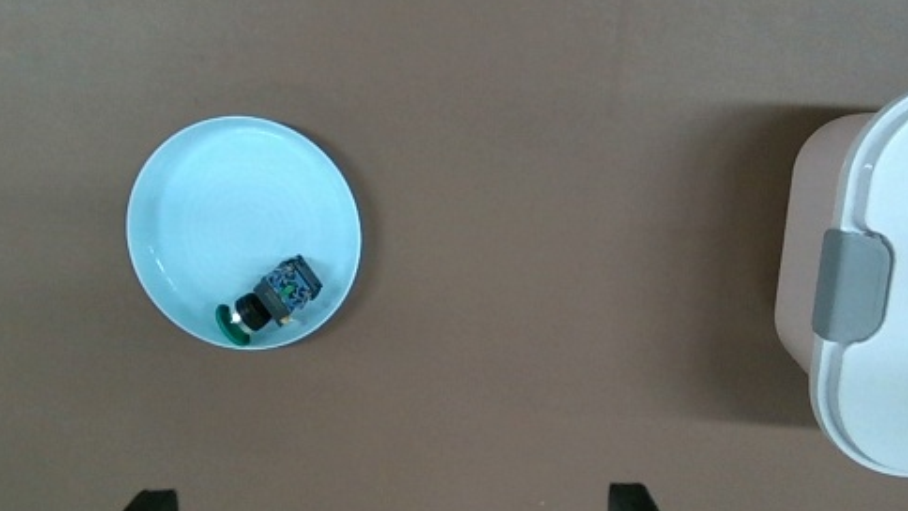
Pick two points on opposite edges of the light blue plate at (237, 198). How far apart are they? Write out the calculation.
True size ≈ 18.4 cm
Edges: (128, 232), (361, 232)
Apparent size = 361 − 128 = 233 px
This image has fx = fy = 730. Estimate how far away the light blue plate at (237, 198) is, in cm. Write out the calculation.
Depth = focal length × true size ÷ apparent size = 730 × 18.4 ÷ 233 = 57.6 cm
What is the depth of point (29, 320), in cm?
60.5
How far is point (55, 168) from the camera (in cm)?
58.0
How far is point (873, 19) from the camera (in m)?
0.53
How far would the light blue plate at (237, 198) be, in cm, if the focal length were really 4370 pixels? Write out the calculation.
Depth = focal length × true size ÷ apparent size = 4370 × 18.4 ÷ 233 = 345.1 cm
